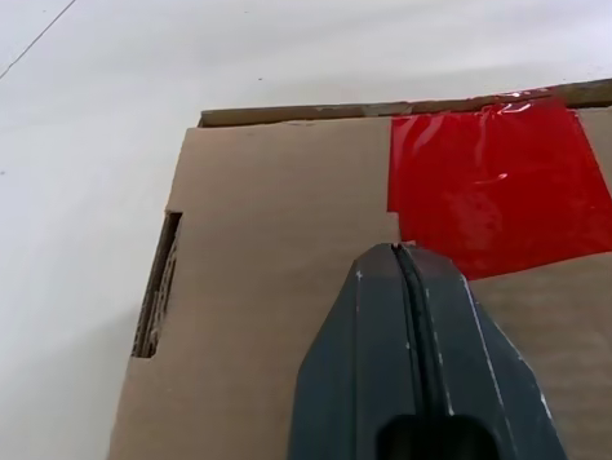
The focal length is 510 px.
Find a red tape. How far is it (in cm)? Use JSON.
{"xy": [499, 189], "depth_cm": 11.4}
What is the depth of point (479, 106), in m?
0.13
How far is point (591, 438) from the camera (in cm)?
8.2
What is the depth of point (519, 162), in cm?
11.8
